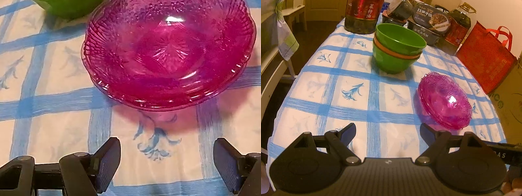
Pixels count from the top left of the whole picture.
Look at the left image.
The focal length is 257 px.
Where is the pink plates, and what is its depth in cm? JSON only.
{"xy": [167, 40], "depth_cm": 31.1}
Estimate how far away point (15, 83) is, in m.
0.316
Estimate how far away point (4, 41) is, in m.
0.375
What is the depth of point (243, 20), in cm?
25.6
